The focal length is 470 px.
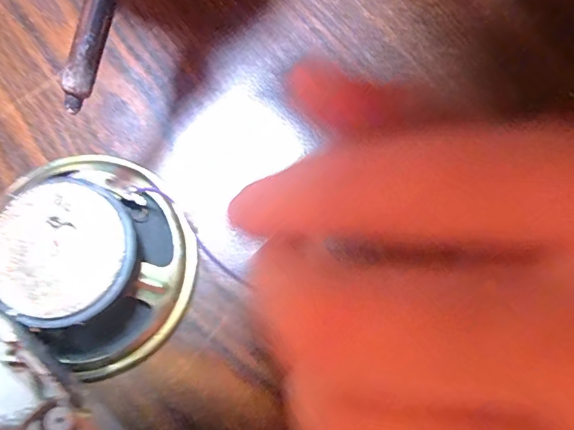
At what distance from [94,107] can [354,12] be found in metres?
0.107

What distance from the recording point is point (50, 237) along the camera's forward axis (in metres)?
0.133

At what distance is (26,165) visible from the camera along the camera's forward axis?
164 mm

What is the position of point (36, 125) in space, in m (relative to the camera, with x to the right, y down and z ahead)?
(-0.092, -0.033, 0.168)

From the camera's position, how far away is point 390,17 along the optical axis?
188 mm

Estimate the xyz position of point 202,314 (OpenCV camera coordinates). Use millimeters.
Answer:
(-28, 33, 152)

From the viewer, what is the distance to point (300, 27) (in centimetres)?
18.6

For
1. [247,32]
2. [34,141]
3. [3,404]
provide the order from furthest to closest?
[247,32] → [34,141] → [3,404]

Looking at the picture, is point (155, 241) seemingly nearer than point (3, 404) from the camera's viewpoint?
No

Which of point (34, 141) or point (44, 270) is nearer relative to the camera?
point (44, 270)

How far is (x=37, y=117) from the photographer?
169 mm

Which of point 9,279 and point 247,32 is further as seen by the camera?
point 247,32

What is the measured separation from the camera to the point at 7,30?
18.0 cm

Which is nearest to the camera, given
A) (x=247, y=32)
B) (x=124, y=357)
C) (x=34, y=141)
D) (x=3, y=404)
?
(x=3, y=404)

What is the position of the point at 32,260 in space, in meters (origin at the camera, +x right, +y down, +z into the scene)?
(-0.073, 0.013, 0.130)

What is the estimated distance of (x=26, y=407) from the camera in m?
0.121

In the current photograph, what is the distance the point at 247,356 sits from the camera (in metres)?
0.149

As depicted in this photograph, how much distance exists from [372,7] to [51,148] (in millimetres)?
134

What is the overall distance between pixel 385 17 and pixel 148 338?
0.148 meters

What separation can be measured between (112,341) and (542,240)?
0.123 metres

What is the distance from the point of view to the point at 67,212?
0.446ft

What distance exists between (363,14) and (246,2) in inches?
1.85

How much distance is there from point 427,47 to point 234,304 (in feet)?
0.395
